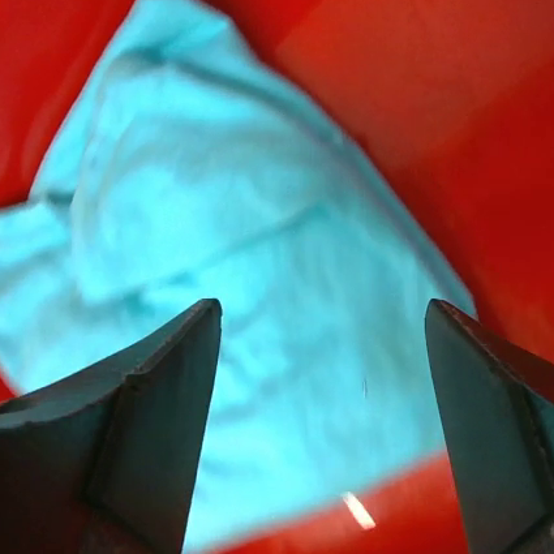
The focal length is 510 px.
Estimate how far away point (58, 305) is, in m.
0.24
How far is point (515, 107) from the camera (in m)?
0.16
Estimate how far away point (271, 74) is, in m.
0.18
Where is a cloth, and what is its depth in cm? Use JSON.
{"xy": [196, 179], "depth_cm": 18.8}
